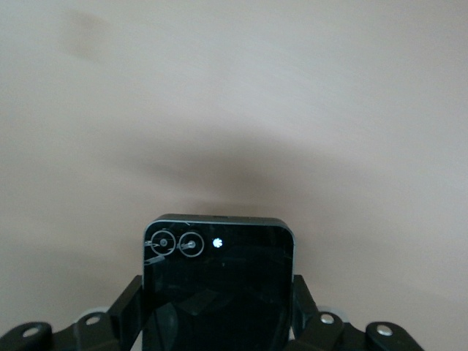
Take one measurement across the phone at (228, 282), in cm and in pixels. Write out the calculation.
Real span ≈ 6.9 cm
Endpoints: (143, 282), (291, 283)
Span in the image = sqrt((291 - 143)^2 + (283 - 282)^2) = 148 px
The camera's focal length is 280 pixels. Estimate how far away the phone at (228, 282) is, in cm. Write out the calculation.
Distance = focal length * real span / span in the image = 280 * 6.9 / 148 = 13.1 cm
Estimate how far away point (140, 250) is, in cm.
22.6
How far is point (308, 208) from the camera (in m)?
0.212
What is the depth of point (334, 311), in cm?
22.5
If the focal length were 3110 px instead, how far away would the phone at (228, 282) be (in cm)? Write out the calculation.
Distance = focal length * real span / span in the image = 3110 * 6.9 / 148 = 145.0 cm
